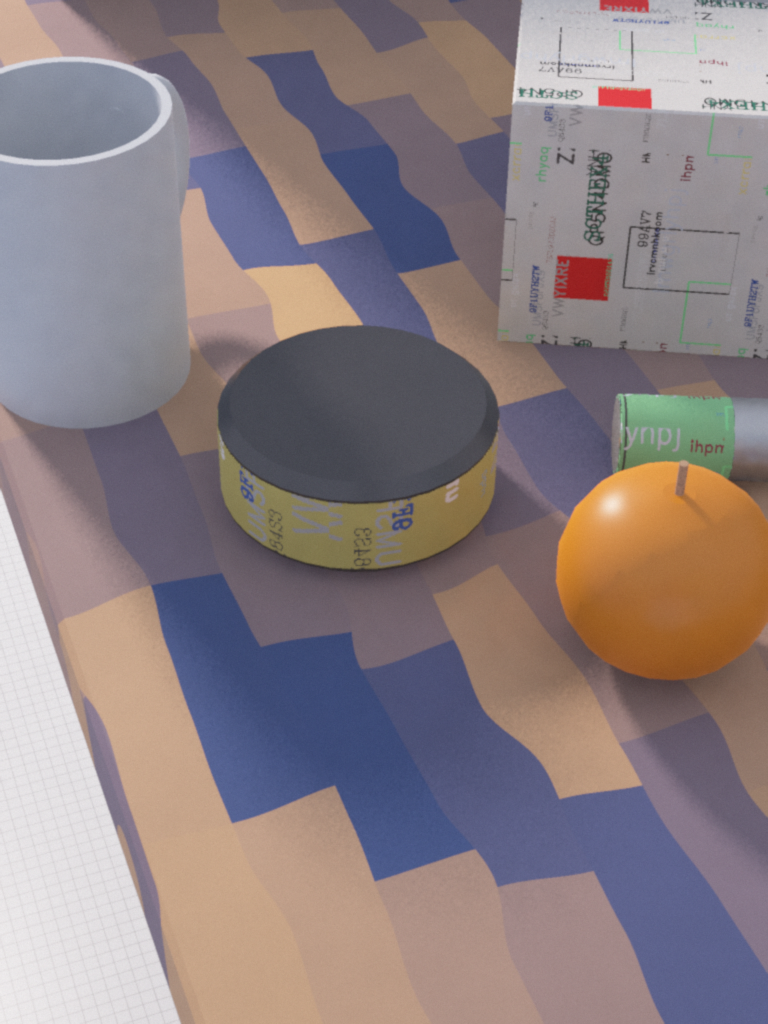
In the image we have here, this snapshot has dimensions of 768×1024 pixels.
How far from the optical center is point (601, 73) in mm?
573

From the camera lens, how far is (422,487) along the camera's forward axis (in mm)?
510

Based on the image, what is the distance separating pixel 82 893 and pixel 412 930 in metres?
1.091

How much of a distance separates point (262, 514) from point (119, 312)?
0.085 m

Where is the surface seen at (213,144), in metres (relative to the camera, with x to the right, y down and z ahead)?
(-0.069, -0.148, 0.719)

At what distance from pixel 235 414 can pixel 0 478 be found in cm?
10.4

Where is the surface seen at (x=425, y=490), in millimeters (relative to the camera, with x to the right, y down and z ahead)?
(12, -6, 510)

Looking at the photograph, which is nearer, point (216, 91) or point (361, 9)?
point (216, 91)

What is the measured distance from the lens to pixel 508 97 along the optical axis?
75.2cm

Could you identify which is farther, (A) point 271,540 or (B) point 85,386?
(B) point 85,386

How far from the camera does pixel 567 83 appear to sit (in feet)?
1.863

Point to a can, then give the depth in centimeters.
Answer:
(357,448), 51.8 centimeters

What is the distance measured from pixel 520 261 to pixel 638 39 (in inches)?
3.26

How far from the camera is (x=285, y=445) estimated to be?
1.701 feet

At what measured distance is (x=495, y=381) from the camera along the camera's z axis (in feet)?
1.973

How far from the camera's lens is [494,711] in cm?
48.8

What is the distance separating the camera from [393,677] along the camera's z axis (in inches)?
19.58

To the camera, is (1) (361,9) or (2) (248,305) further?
(1) (361,9)
